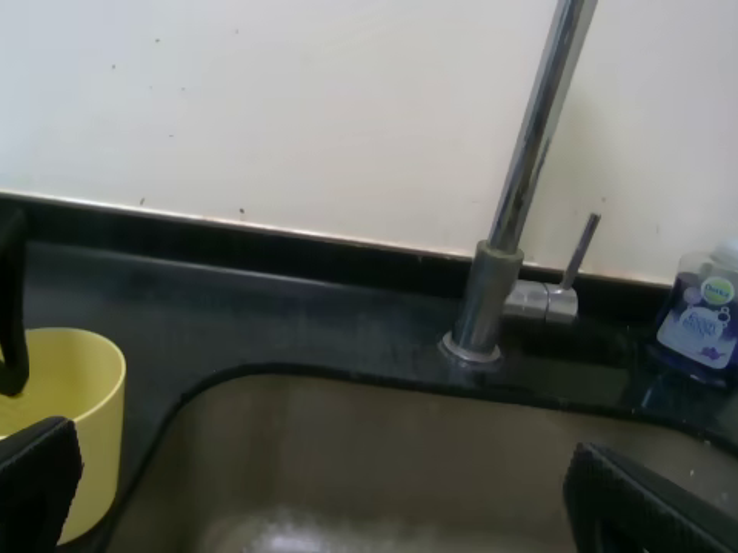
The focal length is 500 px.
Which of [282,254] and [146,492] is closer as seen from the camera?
[146,492]

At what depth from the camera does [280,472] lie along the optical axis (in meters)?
0.29

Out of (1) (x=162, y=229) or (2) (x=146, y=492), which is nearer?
(2) (x=146, y=492)

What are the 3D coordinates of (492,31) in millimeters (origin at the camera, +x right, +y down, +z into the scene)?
(87, -175, 367)

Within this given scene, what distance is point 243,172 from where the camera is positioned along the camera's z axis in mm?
406

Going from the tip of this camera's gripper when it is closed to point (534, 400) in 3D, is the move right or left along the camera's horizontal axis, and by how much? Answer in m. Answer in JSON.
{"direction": "right", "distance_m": 0.114}

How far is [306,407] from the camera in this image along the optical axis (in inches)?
12.34

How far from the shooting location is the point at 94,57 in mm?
368

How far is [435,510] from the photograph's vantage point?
0.980 ft

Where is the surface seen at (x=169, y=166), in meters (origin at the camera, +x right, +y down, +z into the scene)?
(-0.165, -0.091, 0.403)

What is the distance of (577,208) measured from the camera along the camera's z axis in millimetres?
422

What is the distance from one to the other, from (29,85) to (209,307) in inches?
9.18

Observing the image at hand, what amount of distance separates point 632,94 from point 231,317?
338 mm

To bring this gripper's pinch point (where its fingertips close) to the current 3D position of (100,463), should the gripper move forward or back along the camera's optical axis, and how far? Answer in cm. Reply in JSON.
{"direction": "forward", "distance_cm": 10.1}

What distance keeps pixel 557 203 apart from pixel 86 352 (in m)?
0.36

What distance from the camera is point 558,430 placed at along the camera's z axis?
1.075ft

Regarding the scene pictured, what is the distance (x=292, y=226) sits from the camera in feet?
1.39

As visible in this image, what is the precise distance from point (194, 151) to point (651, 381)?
38.6 cm

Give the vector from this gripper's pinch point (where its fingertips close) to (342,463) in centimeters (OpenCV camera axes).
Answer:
(-0.8, 8.3, 20.4)

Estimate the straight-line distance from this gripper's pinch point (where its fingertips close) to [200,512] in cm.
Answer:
20.9

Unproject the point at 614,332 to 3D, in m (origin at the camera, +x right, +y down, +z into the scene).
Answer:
(0.199, 0.046, 0.427)

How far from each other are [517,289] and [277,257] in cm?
19.0

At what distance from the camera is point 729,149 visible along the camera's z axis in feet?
1.33

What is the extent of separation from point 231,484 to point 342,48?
0.31 m

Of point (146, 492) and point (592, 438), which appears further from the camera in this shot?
point (592, 438)
